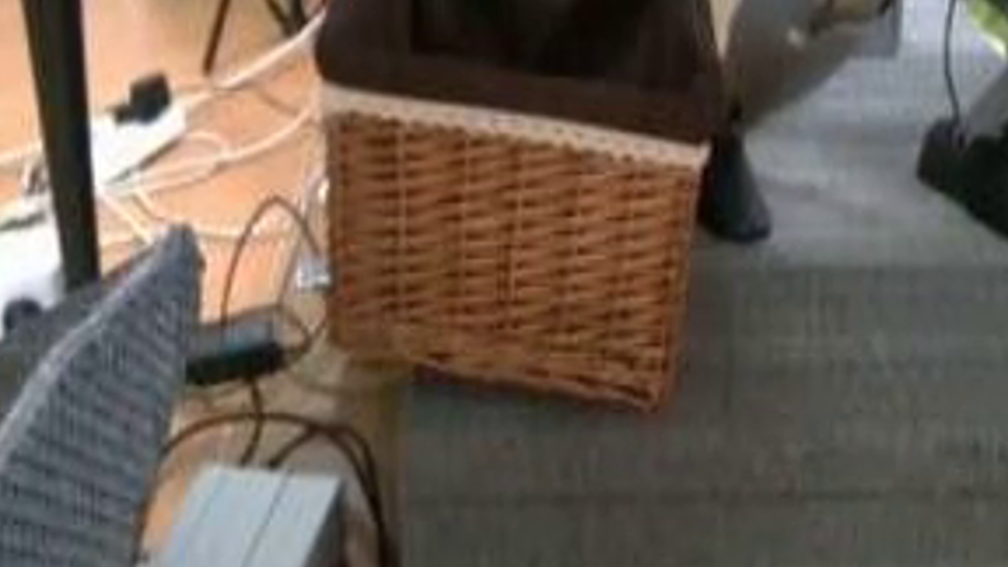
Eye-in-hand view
A ruler laid along the wicker basket @ (512, 246) would read about 28.9 cm.
From the lens, the wicker basket @ (512, 246) is about 90.5 cm away.
